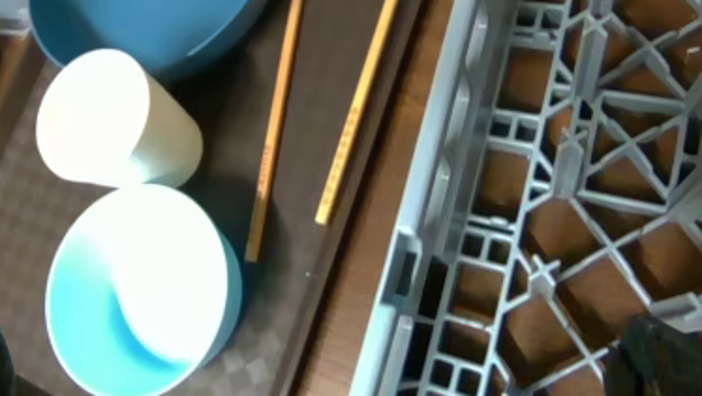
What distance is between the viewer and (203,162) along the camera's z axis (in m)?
0.40

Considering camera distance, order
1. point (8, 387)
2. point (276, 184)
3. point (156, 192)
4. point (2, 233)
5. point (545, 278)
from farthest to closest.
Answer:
point (2, 233), point (276, 184), point (156, 192), point (545, 278), point (8, 387)

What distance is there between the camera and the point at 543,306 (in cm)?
32.1

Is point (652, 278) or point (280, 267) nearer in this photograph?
point (652, 278)

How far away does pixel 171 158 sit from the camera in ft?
1.18

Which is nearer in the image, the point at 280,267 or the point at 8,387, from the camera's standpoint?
the point at 8,387

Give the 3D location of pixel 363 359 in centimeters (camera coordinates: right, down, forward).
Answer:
(0.4, 6.3, 24.8)

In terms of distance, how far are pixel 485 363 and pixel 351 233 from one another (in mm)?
100

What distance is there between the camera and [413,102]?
1.206 feet

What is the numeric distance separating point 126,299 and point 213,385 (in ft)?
0.26

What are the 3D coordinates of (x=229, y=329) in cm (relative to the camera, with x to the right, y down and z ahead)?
(-6.9, 7.4, 34.7)

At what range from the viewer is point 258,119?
1.292 feet

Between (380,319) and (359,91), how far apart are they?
0.16 metres

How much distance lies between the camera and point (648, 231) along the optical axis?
0.31 meters

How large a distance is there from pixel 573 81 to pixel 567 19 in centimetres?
3.9

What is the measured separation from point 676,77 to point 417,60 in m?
0.14

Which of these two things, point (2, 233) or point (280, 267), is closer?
point (280, 267)

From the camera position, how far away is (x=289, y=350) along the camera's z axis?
1.146 feet

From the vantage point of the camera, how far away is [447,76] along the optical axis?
0.859 ft

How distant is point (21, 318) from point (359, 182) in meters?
0.25

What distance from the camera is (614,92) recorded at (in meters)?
0.32

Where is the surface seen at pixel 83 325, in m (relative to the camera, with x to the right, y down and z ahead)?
(-0.161, 0.077, 0.359)

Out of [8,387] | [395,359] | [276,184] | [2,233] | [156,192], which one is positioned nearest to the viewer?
[8,387]
